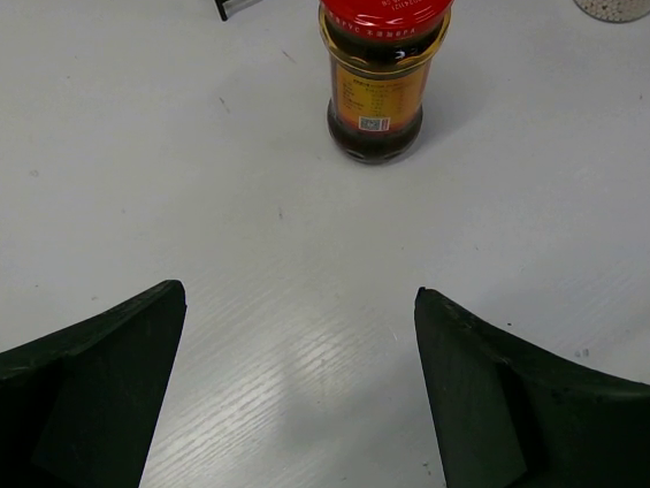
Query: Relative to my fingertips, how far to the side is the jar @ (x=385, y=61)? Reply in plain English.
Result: It's 4.0 centimeters right.
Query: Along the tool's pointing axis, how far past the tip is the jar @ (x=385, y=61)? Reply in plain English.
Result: It's 12.8 centimeters.
